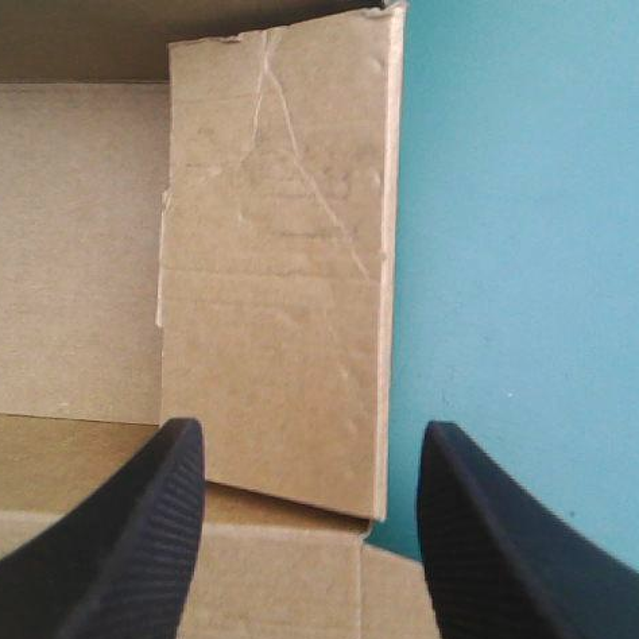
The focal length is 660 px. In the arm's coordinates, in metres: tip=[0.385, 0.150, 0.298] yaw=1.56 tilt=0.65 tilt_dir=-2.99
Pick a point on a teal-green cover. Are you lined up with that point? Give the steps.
Teal-green cover: pixel (548, 268)
Going straight down, the gripper lands at: (356, 479)
Offset right in the picture: about 0.099 m
Offset up in the picture: about 0.106 m
Picture right, in the arm's axes = (cos(yaw), sin(yaw)) = (cos(1.56), sin(1.56)) = (0.011, 1.000)
Picture up, in the arm's axes = (-sin(yaw), cos(yaw)) = (-1.000, 0.011)
Move = offset right * picture right + offset up * picture up = 0.099 * (0.011, 1.000) + 0.106 * (-1.000, 0.011) = (-0.105, 0.100) m
Goal = tip + move = (0.385, 0.150) + (-0.105, 0.100) = (0.280, 0.250) m
Distance to move = sqrt((-0.105)^2 + 0.100^2) = 0.145 m
Lined up (within 0.02 m)? 0.145 >= 0.02, so no
